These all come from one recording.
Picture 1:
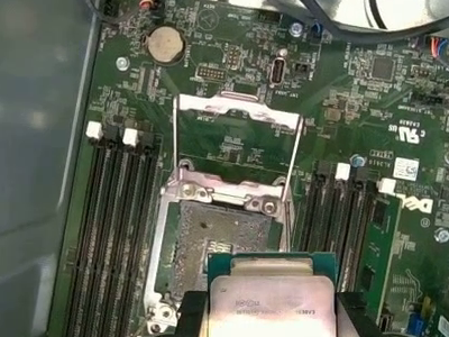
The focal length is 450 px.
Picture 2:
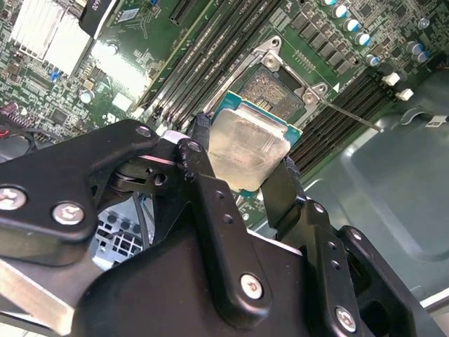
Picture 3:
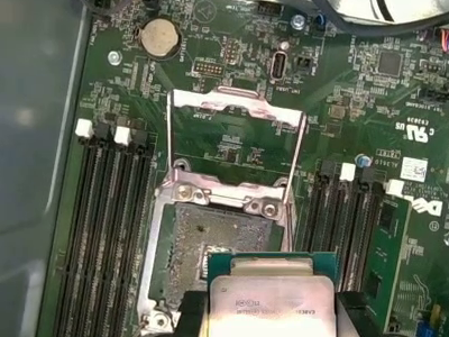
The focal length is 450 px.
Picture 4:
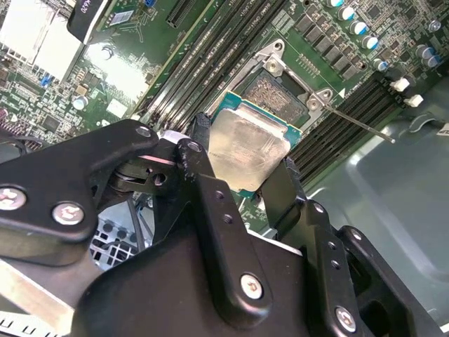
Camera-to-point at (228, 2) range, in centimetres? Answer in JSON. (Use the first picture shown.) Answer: {"result_cm": 26.1}
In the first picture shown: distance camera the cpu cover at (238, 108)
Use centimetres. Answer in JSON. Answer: {"result_cm": 24.9}
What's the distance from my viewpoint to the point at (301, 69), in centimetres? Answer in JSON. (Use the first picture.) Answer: {"result_cm": 24.4}
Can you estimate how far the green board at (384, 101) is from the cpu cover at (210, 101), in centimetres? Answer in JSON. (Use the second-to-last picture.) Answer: {"result_cm": 9.2}
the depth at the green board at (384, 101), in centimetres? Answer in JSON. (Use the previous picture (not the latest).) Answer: {"result_cm": 23.0}
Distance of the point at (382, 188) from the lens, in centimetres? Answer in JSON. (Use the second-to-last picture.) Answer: {"result_cm": 22.4}
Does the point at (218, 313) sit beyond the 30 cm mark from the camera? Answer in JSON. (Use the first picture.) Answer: {"result": false}
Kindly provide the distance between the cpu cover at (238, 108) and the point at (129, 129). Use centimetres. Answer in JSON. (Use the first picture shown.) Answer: {"result_cm": 6.1}
